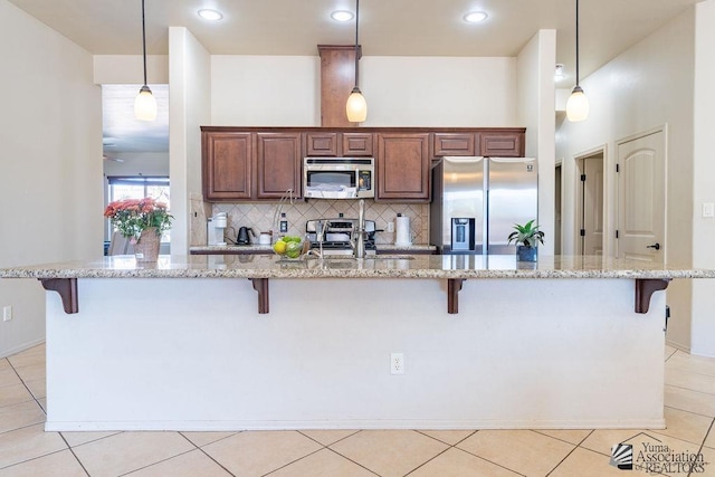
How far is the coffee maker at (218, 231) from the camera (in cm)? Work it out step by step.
Edges: (217, 212), (217, 245)
Actual size ~ 34.5 cm
Size in the image = 245 - 212 = 33 px
Focal length ~ 430 px
Distance = focal length * actual size / size in the image = 430 * 34.5 / 33 = 449.5 cm
